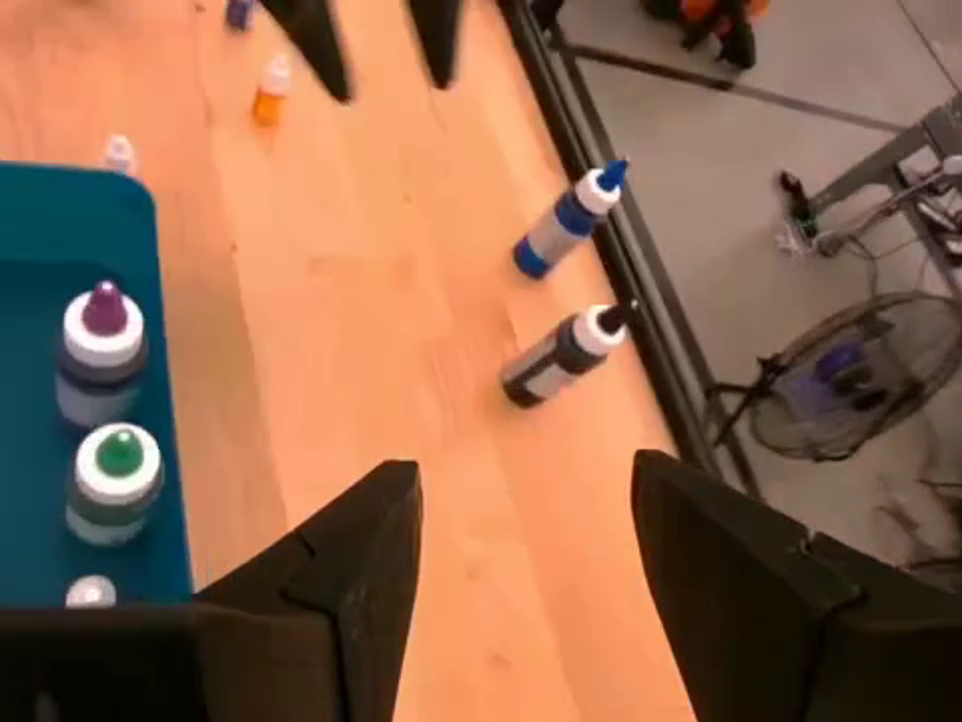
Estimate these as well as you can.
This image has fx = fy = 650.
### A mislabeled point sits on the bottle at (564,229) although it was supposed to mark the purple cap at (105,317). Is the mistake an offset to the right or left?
Right

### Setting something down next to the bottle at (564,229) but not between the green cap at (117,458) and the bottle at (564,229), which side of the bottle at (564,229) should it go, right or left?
Right

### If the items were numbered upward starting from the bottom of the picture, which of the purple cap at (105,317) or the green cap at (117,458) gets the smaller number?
The green cap

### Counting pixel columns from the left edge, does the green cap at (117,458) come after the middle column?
No

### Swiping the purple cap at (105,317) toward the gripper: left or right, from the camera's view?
Right

